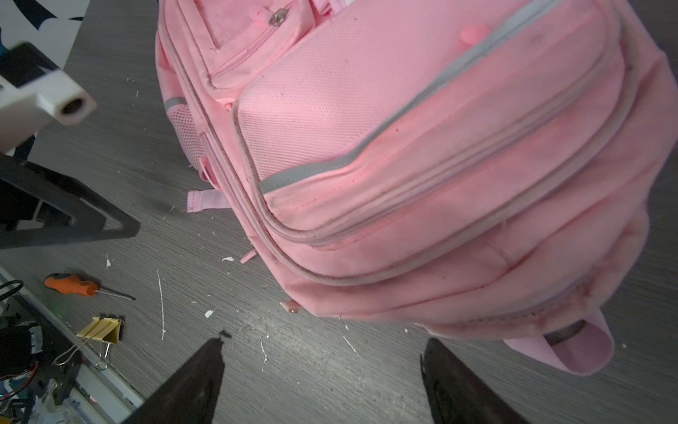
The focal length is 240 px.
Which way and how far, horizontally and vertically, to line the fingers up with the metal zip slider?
left: 0.032 meters / up: 0.129 meters
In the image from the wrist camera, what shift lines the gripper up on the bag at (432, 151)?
right: 0.051 meters / up: 0.061 meters
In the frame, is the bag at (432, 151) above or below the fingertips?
above
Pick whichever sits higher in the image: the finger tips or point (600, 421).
the finger tips
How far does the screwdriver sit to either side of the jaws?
left: 0.356 meters
